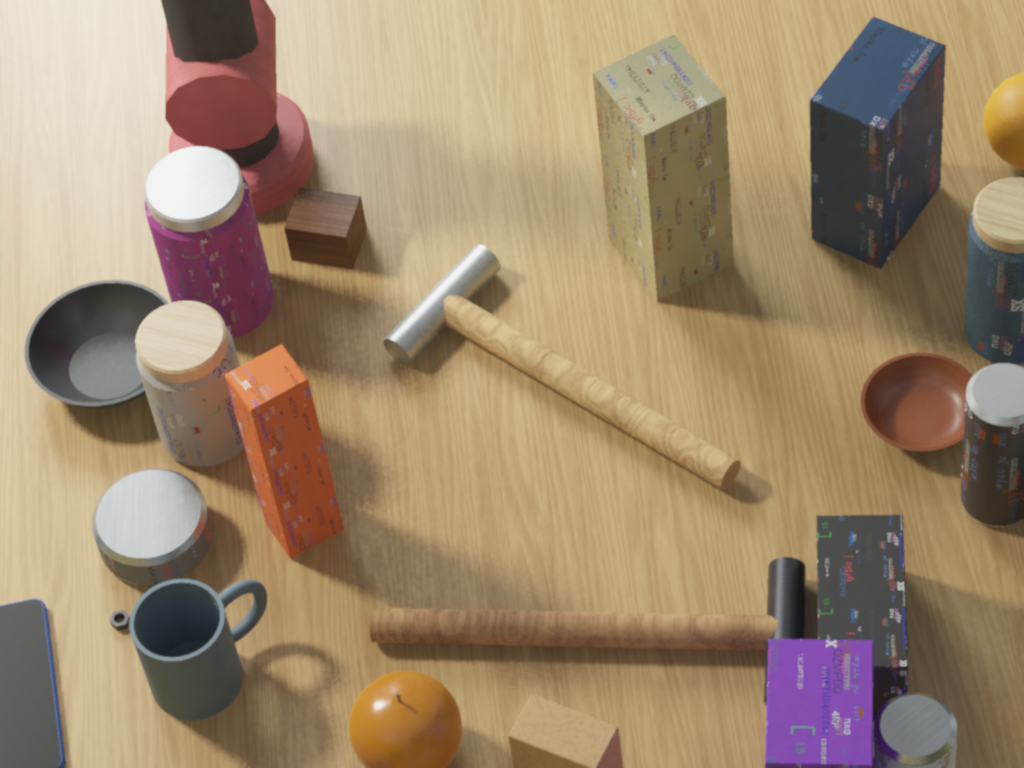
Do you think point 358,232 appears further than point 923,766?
Yes

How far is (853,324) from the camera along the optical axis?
7.616 feet

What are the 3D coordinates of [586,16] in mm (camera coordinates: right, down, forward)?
(61, -303, 2531)

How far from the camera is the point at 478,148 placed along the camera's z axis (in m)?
2.457

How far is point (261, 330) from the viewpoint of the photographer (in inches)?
93.22

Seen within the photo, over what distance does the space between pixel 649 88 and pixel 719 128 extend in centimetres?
6.0

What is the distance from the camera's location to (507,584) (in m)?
2.212

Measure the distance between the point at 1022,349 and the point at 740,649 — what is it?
323mm

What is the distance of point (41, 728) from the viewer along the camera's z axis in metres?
2.166

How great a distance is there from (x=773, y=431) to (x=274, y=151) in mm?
467

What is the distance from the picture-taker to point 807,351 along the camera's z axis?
231.0cm

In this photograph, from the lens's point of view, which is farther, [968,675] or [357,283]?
[357,283]

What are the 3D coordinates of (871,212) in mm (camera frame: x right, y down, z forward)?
(269, -128, 2300)

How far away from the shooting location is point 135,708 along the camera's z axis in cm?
217.8

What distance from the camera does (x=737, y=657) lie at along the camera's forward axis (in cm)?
215.9

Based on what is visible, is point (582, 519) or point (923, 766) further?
point (582, 519)

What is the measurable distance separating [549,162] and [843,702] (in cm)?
65.2
